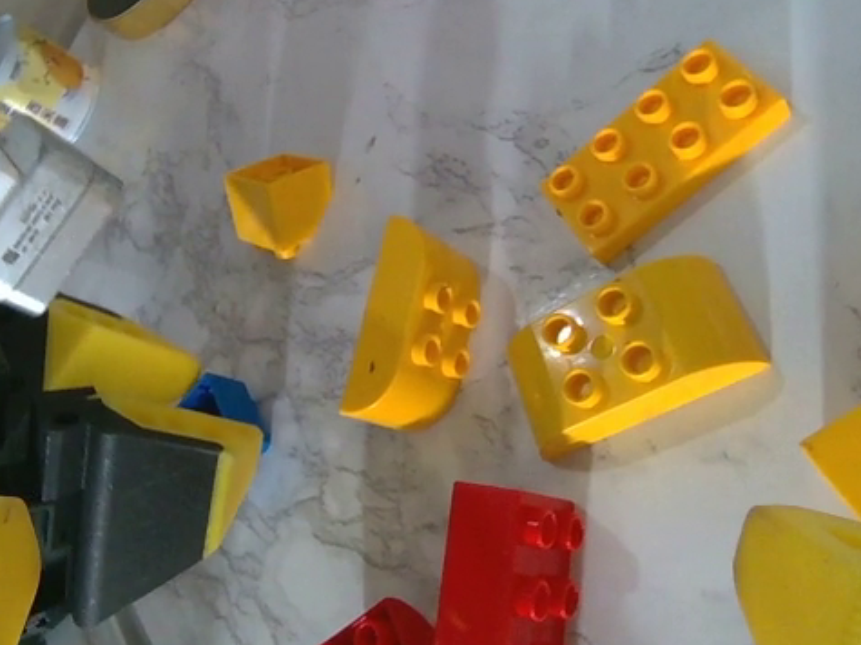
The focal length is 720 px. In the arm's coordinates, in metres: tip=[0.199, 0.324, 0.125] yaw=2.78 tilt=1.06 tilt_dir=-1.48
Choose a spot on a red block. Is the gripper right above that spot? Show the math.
Red block: pixel (510, 598)
Going straight down, the gripper lands at: (671, 581)
Offset right in the picture ≈ -0.027 m
Offset up in the picture ≈ -0.004 m
Picture right, in the arm's axes = (cos(yaw), sin(yaw)) = (cos(2.78), sin(2.78)) = (-0.935, 0.354)
Picture up, in the arm's axes = (-sin(yaw), cos(yaw)) = (-0.354, -0.935)
Move = offset right × picture right + offset up × picture up = -0.027 × (-0.935, 0.354) + (-0.004) × (-0.354, -0.935) = (0.027, -0.006) m
Target = tip + move = (0.199, 0.324) + (0.027, -0.006) = (0.226, 0.318) m
Length of the move = √(0.027² + (-0.006)²) = 0.028 m
Lined up (within 0.02 m)? 0.028 ≥ 0.02, so no
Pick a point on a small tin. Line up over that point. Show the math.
Small tin: pixel (17, 73)
Going straight down, the gripper lands at: (671, 581)
Offset right in the picture ≈ -0.327 m
Offset up in the picture ≈ 0.293 m
Picture right, in the arm's axes = (cos(yaw), sin(yaw)) = (cos(2.78), sin(2.78)) = (-0.935, 0.354)
Picture up, in the arm's axes = (-sin(yaw), cos(yaw)) = (-0.354, -0.935)
Move = offset right × picture right + offset up × picture up = -0.327 × (-0.935, 0.354) + 0.293 × (-0.354, -0.935) = (0.202, -0.390) m
Target = tip + move = (0.199, 0.324) + (0.202, -0.390) = (0.401, -0.066) m
Length of the move = √(0.202² + (-0.390)²) = 0.439 m
Lined up before moving (within 0.02 m)? 0.439 ≥ 0.02, so no
